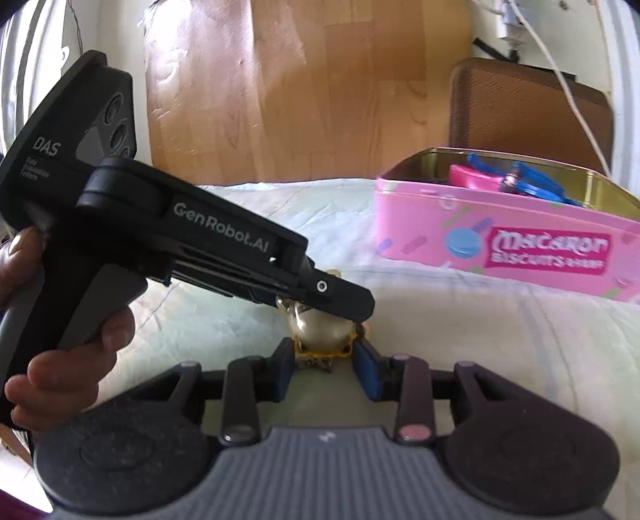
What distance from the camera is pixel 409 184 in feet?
0.712

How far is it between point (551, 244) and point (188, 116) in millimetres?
712

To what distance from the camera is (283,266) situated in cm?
9.3

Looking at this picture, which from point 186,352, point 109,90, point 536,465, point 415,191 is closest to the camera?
point 536,465

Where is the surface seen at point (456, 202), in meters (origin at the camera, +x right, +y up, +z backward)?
(0.097, 0.055, -0.204)

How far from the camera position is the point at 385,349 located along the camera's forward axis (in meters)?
0.156

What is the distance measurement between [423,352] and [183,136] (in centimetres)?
69.9

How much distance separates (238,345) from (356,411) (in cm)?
8.4

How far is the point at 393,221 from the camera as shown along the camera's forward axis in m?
0.241

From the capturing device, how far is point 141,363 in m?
0.156

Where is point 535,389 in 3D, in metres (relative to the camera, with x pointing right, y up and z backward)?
(0.104, -0.057, -0.115)

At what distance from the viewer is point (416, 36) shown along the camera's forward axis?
0.377 m

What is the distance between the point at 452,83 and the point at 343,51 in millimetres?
201

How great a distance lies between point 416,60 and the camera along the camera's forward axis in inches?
15.96

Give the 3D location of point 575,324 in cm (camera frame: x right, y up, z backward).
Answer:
(16.6, -3.2, -14.5)

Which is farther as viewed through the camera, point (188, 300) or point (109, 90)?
point (188, 300)

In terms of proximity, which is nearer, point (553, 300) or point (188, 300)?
point (553, 300)

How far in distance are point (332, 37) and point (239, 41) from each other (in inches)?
7.71

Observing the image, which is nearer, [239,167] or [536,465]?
[536,465]

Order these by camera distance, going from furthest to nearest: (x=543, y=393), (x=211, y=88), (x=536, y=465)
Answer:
(x=211, y=88) → (x=543, y=393) → (x=536, y=465)

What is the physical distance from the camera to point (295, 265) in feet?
0.311

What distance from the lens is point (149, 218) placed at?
69 millimetres

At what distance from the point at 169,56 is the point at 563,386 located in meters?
0.850
